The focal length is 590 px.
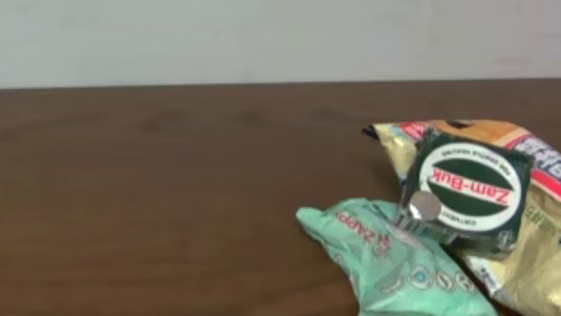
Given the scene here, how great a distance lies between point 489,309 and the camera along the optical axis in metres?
0.337

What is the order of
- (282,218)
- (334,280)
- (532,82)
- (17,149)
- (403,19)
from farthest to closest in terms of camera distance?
(532,82) → (403,19) → (17,149) → (282,218) → (334,280)

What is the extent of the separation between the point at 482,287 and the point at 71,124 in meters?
0.360

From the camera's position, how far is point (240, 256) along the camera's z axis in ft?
1.256

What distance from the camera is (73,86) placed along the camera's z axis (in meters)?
0.591

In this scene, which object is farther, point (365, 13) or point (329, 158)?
point (365, 13)

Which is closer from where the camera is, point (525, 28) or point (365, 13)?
point (365, 13)

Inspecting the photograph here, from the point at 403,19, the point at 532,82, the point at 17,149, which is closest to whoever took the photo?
the point at 17,149

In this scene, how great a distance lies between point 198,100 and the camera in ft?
1.927

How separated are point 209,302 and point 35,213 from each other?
15.3 cm

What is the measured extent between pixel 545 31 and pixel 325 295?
44.8cm

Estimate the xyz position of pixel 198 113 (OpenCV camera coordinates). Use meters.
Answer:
(-0.079, -0.043, 0.562)

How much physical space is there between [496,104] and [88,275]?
17.46 inches

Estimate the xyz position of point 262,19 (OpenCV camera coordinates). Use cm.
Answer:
(-2.1, -13.8, 59.8)

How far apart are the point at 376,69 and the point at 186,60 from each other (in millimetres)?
202

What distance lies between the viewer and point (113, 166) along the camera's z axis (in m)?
0.465

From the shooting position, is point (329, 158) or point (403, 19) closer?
point (329, 158)

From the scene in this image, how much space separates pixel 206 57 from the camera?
0.605 meters

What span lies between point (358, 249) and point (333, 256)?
0.023 m

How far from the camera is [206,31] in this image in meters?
0.592

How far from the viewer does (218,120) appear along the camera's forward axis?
550mm

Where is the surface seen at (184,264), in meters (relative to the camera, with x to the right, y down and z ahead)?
(-0.062, 0.068, 0.371)

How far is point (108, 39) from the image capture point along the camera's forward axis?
57.3cm
